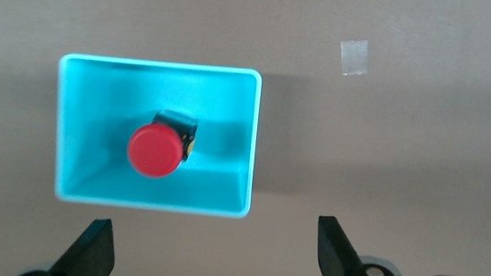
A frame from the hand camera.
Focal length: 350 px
Horizontally, the red button is offset from the gripper to the left.
In the wrist camera frame, the gripper points at the red button by going up.
In the wrist view, the vertical jog that puts the tool tip in line with the blue bin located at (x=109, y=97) is 46 millimetres up.
The forward offset of the red button from the gripper's fingertips along the approach axis is 80 millimetres.
In the photo, the blue bin is found to the left of the gripper.
